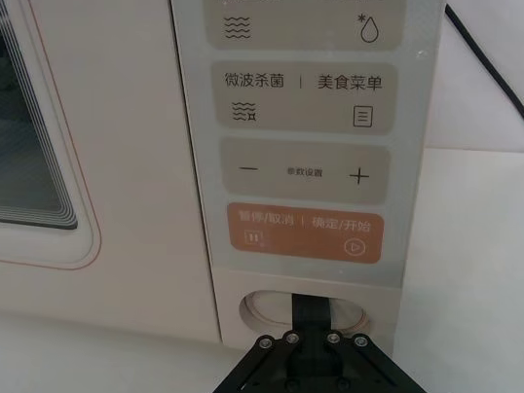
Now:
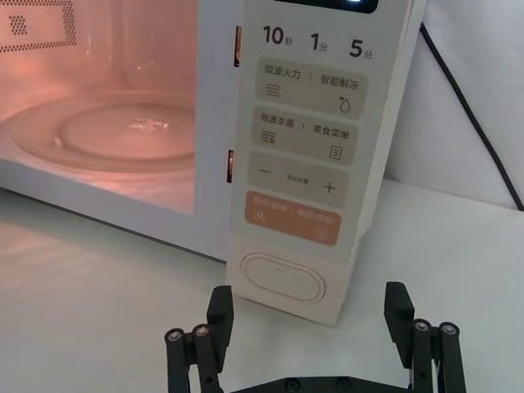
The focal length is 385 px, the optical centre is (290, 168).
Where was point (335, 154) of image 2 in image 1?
[362, 119]
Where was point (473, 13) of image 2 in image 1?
out of view
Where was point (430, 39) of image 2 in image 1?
out of view
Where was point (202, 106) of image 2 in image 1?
[125, 82]
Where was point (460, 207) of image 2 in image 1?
[481, 162]
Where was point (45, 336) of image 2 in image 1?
out of view
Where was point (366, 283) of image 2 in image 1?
[406, 285]
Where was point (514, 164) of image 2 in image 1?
out of view
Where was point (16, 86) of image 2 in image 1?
out of view
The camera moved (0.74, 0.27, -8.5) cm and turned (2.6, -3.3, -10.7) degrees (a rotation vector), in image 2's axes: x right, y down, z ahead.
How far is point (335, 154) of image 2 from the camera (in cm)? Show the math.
Same point in image 1: (362, 119)
Lens distortion: small
Without the rotation = (362, 119) rotated by (-2.6, 3.3, 10.7) degrees = (391, 152)
Disparity in x = 391 - 335 = 56 px
Pixels from centre = 391 - 290 = 101 px
Depth = (focal length × move right - pixels from centre × move ahead) / disparity = (385 × 0.74 - 101 × (-8.5)) / 56 = (284.9 - (-858.5)) / 56 = 1143.4 / 56 = 20.4 cm
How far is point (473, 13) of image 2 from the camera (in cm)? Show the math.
Same point in image 1: out of view, so can't triangulate
Depth ≈ 40.5 cm
